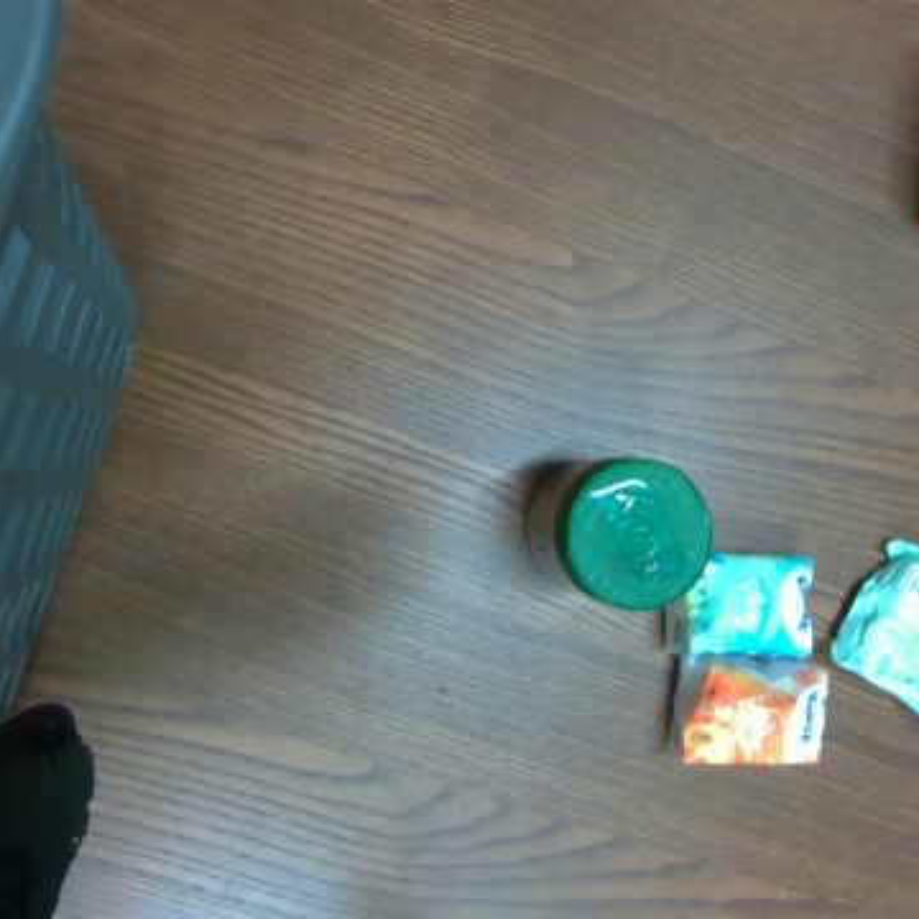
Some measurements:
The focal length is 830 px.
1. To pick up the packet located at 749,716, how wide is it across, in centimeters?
Just about 5.2 cm.
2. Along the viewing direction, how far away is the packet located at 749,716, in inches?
That's 16.1 in.
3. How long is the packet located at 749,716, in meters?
That's around 0.073 m.
